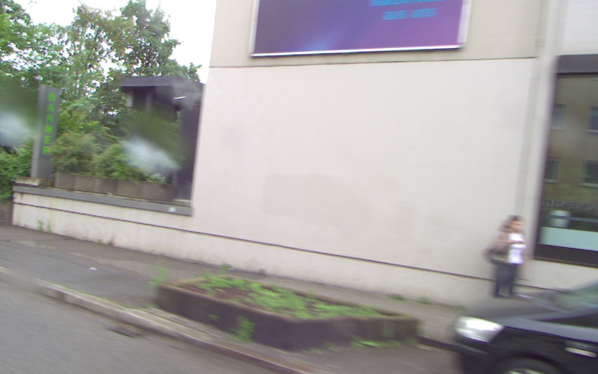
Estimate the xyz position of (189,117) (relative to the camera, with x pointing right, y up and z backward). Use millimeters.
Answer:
(-2627, 1579, -11135)

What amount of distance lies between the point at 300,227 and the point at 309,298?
2.62 metres

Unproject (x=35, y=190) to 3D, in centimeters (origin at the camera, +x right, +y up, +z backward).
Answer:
(-705, -7, -1204)

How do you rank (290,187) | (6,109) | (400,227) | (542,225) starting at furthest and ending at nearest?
1. (6,109)
2. (290,187)
3. (400,227)
4. (542,225)

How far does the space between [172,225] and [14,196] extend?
225 inches

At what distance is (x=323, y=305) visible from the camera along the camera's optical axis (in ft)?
21.2

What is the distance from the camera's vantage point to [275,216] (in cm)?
944

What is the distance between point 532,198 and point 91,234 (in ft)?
31.3

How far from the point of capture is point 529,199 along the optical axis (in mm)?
7828

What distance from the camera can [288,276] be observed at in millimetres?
9177

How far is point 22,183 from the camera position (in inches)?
487

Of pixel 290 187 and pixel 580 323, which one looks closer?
pixel 580 323

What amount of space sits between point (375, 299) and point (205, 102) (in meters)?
5.38

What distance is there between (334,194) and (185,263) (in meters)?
3.55

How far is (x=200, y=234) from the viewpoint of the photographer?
10054 millimetres

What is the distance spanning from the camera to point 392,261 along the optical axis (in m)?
8.47

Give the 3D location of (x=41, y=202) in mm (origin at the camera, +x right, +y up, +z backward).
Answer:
(-6895, -391, -12027)

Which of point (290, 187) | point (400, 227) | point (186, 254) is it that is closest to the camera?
point (400, 227)

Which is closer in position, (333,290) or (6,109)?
(333,290)

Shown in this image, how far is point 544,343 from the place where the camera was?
402cm

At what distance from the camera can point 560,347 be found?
391 cm

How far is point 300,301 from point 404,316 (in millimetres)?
1758

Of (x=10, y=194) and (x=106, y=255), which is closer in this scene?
(x=106, y=255)
